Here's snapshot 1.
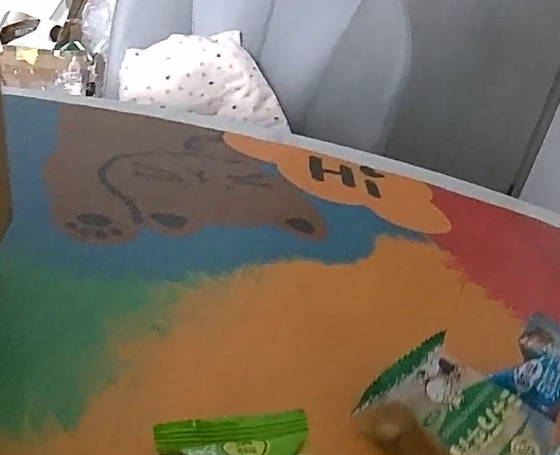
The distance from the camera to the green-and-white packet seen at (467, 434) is 0.19 m.
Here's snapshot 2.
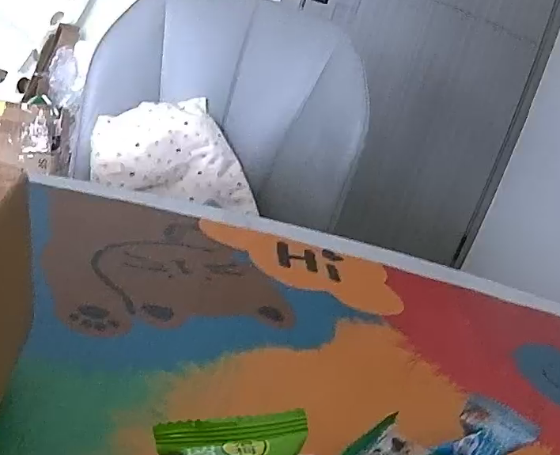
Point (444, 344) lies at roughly 0.41 m from the camera.
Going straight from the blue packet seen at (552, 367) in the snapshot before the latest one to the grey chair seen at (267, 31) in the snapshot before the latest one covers 0.85 m.
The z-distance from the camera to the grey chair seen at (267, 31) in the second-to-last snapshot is 0.97 m.
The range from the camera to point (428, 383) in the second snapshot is 0.36 m.
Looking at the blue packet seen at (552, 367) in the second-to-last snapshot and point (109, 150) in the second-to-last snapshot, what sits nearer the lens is the blue packet seen at (552, 367) in the second-to-last snapshot.
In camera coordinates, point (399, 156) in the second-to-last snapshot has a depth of 1.99 m.
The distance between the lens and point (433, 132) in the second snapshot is 1.95 m.
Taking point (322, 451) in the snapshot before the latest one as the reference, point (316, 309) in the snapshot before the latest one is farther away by 0.07 m.
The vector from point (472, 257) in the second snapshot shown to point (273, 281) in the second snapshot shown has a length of 1.78 m.
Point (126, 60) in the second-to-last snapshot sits 0.84 m from the camera.
